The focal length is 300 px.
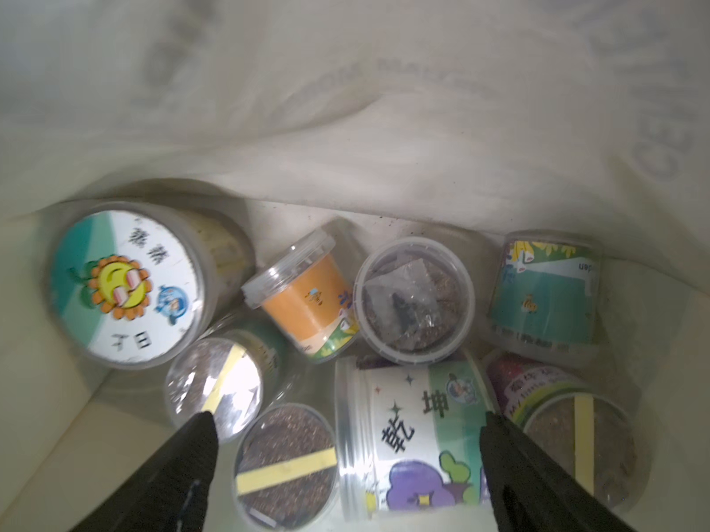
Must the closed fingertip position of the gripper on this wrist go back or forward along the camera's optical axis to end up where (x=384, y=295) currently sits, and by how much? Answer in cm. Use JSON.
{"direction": "forward", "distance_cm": 8.6}

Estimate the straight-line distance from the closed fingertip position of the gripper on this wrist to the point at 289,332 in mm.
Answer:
98

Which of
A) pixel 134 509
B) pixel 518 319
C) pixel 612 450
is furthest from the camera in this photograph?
pixel 518 319

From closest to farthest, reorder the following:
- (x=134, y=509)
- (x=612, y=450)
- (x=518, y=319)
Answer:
(x=134, y=509), (x=612, y=450), (x=518, y=319)

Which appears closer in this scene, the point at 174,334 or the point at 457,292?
the point at 174,334

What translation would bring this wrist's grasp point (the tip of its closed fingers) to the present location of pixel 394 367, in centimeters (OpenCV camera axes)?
(2.3, 0.4, 7.5)

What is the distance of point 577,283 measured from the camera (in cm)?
17.0

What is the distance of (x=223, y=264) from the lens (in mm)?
173

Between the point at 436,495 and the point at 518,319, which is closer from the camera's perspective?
the point at 436,495

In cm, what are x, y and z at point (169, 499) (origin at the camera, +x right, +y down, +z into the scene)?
(-4.6, 5.4, 7.4)

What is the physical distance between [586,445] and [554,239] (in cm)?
10.0

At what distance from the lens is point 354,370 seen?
0.569 feet

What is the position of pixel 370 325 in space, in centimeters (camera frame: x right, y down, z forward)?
(0.9, 3.2, 17.6)

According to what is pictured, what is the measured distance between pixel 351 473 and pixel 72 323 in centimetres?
15.8

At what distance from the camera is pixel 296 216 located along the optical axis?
216 mm

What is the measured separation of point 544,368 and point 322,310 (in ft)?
0.41

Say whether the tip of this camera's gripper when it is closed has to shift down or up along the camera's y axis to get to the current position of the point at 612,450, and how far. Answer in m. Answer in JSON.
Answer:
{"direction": "down", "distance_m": 0.027}

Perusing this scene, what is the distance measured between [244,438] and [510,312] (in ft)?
0.54

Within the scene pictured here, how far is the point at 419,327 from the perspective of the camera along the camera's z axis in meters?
0.17

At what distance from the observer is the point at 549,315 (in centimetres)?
17.1

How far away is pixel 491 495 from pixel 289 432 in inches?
3.99

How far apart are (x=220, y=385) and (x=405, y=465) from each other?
0.10 m

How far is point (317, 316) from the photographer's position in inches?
7.07

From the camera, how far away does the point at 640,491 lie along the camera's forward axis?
0.13m

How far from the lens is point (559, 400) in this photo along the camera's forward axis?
0.14 m

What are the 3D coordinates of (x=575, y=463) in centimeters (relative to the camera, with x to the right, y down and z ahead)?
(9.9, 8.3, 13.6)

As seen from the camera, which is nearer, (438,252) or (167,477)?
(167,477)
